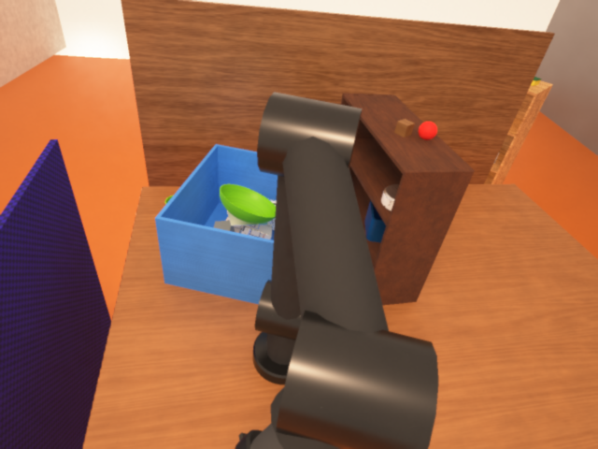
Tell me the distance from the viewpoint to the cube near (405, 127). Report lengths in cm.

91.7 cm

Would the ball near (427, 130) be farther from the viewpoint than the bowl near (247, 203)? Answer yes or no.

no

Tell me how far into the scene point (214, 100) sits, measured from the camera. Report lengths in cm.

141.3 cm

